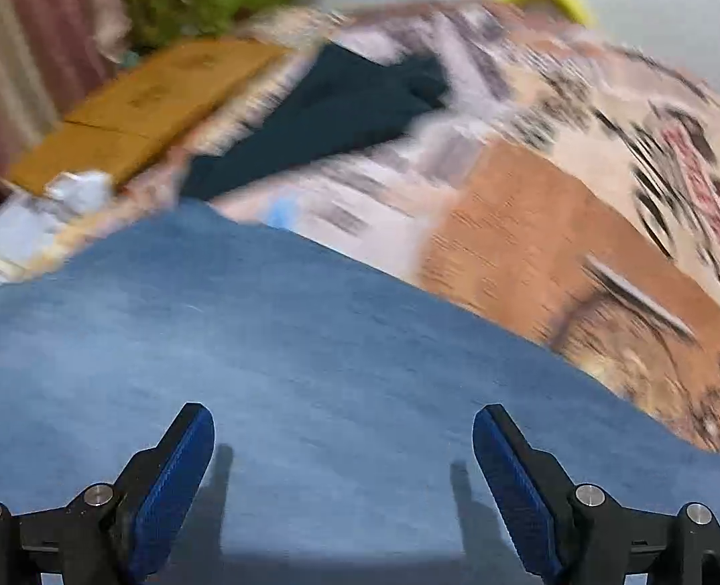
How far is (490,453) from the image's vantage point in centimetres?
9.5

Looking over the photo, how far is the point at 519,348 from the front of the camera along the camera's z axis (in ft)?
0.585

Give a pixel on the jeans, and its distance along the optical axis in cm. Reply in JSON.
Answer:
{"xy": [285, 346], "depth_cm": 16.4}

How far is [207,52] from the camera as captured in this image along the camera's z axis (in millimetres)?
701

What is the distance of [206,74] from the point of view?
2.079 ft

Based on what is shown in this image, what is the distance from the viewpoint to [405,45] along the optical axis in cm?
56.4

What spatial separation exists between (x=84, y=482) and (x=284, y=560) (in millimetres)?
77

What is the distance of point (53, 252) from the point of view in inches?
13.22

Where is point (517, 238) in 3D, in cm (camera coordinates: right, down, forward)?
(9.8, -3.4, 24.2)

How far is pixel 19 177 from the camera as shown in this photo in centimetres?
51.3

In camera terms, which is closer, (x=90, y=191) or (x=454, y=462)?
(x=454, y=462)

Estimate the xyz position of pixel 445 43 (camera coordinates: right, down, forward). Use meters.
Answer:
(0.133, -0.379, 0.541)

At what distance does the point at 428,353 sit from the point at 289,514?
0.281ft

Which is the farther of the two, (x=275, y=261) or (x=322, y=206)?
(x=322, y=206)

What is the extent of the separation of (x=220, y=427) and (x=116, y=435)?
0.133ft

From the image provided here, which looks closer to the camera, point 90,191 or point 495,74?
point 90,191

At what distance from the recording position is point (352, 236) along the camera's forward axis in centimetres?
24.1

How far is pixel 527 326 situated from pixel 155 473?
0.196m
